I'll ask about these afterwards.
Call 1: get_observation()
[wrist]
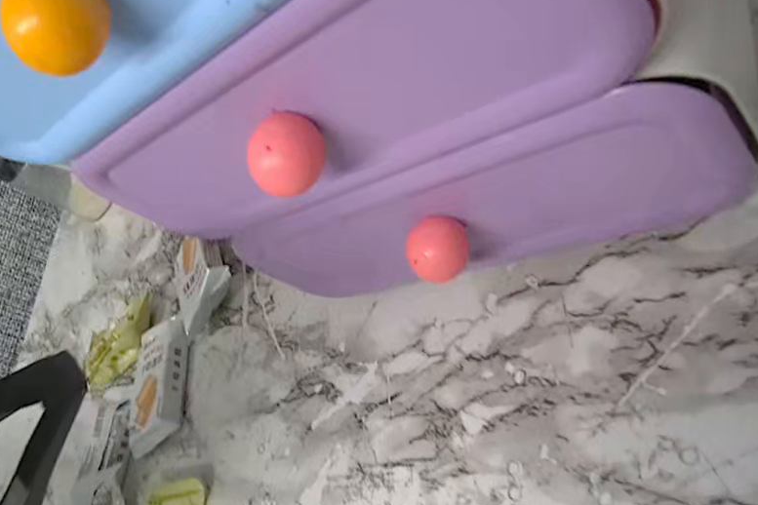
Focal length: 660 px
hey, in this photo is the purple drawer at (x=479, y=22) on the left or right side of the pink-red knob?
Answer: right
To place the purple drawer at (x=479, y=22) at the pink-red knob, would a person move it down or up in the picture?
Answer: down
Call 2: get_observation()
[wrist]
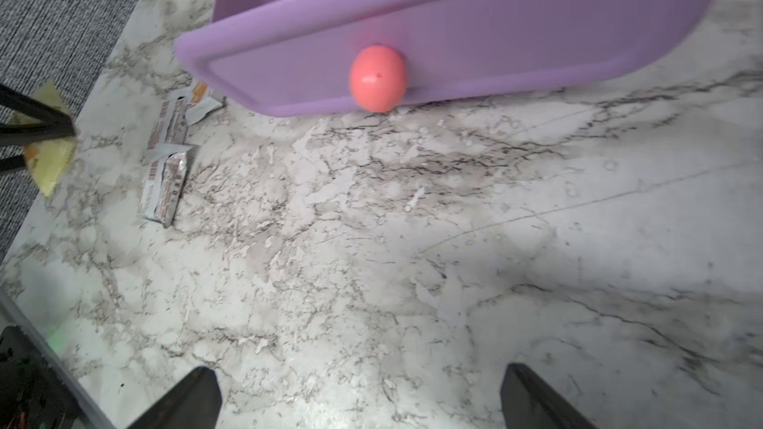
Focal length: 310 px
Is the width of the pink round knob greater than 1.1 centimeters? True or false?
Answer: true
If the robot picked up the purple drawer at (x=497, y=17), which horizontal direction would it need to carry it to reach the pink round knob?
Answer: left
